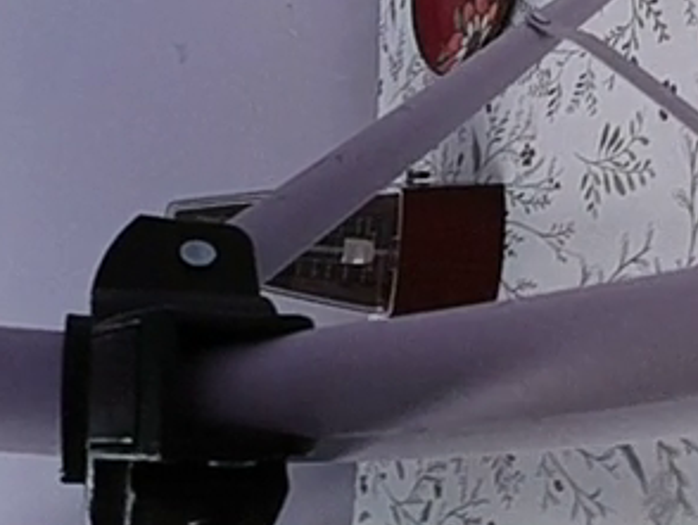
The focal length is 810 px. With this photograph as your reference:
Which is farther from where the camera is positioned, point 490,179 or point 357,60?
point 357,60

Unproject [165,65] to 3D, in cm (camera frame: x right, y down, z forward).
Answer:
(-17.0, -18.3, 72.3)

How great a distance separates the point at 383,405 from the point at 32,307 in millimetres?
665

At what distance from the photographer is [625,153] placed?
1.233 ft

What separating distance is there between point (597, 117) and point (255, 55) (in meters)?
0.431

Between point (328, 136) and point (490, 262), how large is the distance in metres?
0.327

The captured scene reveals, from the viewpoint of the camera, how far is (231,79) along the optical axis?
743 millimetres

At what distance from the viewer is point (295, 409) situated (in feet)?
0.297

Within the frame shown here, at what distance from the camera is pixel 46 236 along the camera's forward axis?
2.266 ft

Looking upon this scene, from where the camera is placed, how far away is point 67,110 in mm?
695

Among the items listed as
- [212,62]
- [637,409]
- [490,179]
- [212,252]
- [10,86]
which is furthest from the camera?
[212,62]

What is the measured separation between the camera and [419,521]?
580 mm

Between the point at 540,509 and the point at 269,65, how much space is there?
49.5 cm

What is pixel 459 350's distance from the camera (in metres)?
0.086

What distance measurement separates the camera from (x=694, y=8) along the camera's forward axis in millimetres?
324

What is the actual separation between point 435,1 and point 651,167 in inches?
10.52

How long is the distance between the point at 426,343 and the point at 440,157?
511mm

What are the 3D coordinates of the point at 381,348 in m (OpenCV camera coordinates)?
(0.004, 0.009, 0.089)

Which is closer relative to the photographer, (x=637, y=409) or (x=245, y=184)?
(x=637, y=409)

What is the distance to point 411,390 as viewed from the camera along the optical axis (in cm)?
8.7

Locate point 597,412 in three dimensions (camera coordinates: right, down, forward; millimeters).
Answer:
(26, 16, 82)

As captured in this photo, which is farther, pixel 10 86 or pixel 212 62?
pixel 212 62

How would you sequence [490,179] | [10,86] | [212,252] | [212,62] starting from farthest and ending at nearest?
[212,62] → [10,86] → [490,179] → [212,252]
